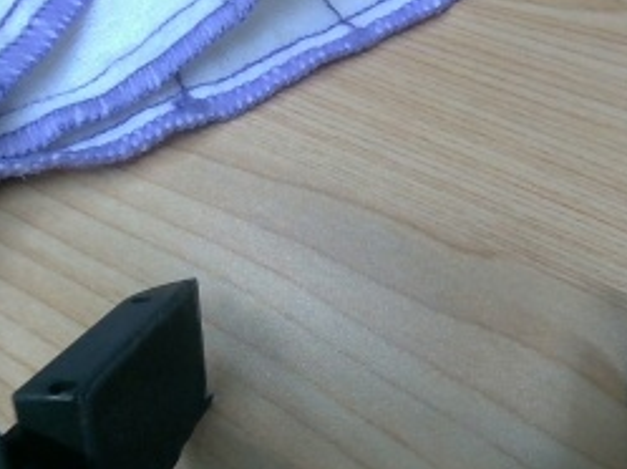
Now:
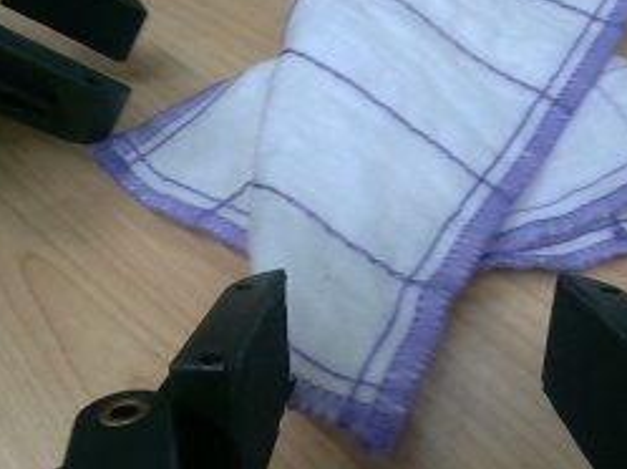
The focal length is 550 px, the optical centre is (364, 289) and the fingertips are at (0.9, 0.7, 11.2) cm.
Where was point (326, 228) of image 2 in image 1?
out of view
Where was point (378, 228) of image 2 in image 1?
out of view
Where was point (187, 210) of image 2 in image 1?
out of view
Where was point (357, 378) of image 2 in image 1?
out of view
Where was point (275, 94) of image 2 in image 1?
out of view
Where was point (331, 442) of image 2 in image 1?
out of view
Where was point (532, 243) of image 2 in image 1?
[55, 138]
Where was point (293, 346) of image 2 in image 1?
out of view
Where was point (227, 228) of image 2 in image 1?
out of view
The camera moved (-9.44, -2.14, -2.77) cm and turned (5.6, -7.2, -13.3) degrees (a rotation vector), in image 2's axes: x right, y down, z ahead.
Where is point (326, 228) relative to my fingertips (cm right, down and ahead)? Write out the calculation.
In image 1: out of view, so can't triangulate
Depth ≈ 13.9 cm
Right of the camera = (x − centre x) × depth / focal length = (326 − 364) × 13.9 / 550 = -1.0 cm
Down from the camera = (y − centre y) × depth / focal length = (228 − 289) × 13.9 / 550 = -1.5 cm
Offset = (right, down, depth) − fingertips = (-1.0, -1.5, 13.9) − (0.9, 0.7, 11.2) = (-1.9, -2.2, 2.7) cm
Between the fingers? no
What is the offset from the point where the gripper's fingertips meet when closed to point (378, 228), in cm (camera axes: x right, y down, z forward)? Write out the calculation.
In image 1: out of view, so can't triangulate
Depth ≈ 14.1 cm
Right of the camera = (x − centre x) × depth / focal length = (378 − 364) × 14.1 / 550 = 0.4 cm
Down from the camera = (y − centre y) × depth / focal length = (228 − 289) × 14.1 / 550 = -1.6 cm
Offset = (right, down, depth) − fingertips = (0.4, -1.6, 14.1) − (0.9, 0.7, 11.2) = (-0.5, -2.3, 2.9) cm
Between the fingers? no
